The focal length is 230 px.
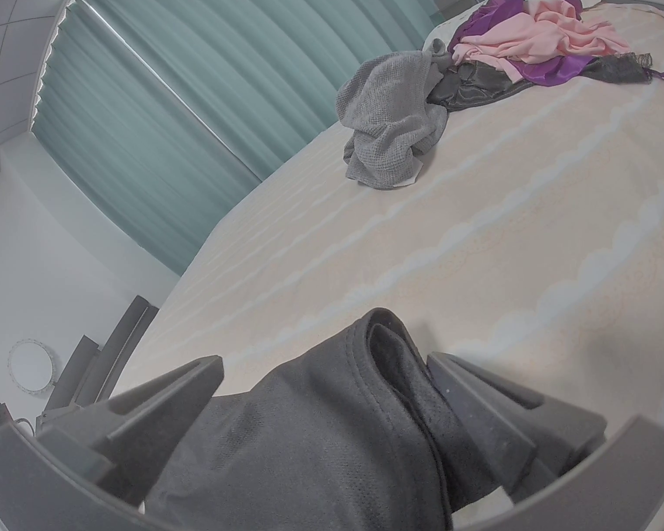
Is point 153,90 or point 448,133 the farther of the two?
point 153,90

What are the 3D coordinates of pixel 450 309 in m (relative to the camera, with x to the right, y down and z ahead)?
(0.069, 0.026, 0.124)

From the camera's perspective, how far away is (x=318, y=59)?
3.280 feet

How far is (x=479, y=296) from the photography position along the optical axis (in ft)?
0.379

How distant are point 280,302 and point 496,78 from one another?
0.407m

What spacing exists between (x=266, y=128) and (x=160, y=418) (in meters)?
1.594

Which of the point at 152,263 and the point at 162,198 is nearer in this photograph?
the point at 162,198

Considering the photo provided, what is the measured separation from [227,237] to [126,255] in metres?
2.030

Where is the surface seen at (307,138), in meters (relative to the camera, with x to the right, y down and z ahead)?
(-0.151, -0.826, 1.342)

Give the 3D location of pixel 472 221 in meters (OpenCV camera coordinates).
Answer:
(0.102, -0.030, 0.147)

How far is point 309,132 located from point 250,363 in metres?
1.461

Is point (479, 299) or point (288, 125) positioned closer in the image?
point (479, 299)

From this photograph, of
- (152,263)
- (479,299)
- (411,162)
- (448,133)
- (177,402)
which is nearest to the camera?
(177,402)

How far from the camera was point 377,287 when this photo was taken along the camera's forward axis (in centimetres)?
17.1

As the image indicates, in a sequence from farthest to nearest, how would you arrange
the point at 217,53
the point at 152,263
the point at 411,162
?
the point at 152,263 → the point at 217,53 → the point at 411,162

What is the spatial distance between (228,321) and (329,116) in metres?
1.387

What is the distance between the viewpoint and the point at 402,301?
0.149 metres

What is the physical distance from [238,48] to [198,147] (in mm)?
741

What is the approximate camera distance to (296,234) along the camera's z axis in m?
0.336

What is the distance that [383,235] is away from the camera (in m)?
0.203

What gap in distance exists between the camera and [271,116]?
123.0 centimetres

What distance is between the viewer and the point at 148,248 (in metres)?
1.995

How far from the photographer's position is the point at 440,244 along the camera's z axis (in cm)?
15.5
